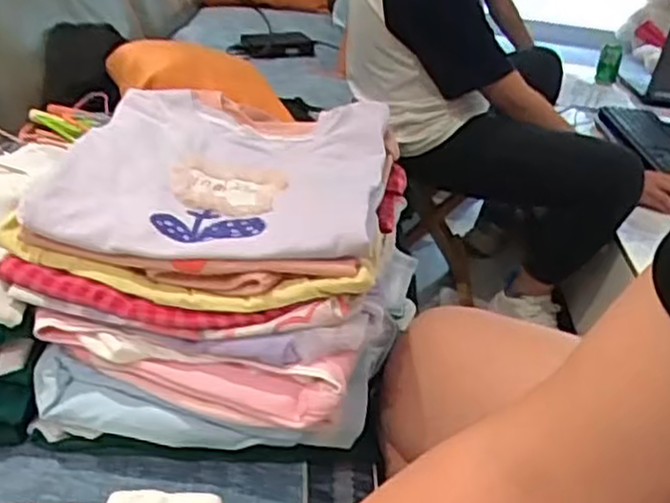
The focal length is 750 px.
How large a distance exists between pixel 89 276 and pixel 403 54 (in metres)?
0.92

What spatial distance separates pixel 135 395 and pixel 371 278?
22.0 cm

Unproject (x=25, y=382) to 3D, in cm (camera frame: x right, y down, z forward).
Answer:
(-26.4, 11.2, 64.9)

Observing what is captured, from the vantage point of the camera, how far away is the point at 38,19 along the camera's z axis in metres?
1.20

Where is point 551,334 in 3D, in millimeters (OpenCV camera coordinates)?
(184, 70, 632)

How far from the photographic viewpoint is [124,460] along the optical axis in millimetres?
658

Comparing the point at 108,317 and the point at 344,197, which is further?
the point at 344,197

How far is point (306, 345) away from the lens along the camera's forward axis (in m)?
0.59

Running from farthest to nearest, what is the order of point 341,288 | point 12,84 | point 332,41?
point 332,41 > point 12,84 > point 341,288

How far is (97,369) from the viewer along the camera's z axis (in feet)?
2.07

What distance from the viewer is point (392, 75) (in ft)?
4.55

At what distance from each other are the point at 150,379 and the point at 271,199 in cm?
18.5

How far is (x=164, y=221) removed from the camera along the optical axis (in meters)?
0.62

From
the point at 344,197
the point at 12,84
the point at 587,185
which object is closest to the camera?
the point at 344,197

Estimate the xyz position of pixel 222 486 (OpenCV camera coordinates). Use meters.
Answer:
(-0.096, 0.200, 0.644)

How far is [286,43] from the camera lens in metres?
1.74

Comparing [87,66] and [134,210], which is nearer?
[134,210]

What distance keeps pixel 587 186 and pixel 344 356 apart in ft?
3.72

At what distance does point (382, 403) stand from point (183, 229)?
251mm

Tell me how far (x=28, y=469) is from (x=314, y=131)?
0.43 m

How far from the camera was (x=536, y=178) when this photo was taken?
1.50m

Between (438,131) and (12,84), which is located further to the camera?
(438,131)

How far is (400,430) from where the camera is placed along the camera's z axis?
26.55 inches
